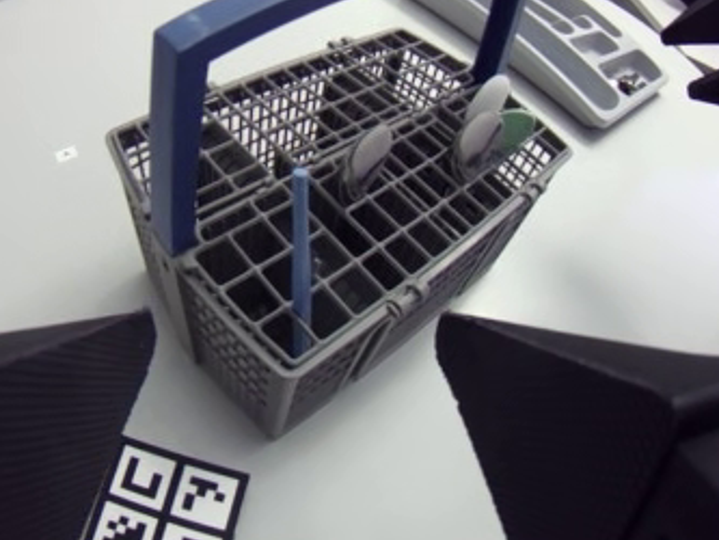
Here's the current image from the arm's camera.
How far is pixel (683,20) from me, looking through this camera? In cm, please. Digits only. 28.6
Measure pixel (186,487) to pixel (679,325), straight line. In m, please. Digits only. 0.404
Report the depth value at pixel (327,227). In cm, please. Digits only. 21.7
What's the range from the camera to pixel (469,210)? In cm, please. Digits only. 23.1
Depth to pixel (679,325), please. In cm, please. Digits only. 37.2
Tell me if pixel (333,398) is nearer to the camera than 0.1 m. nope
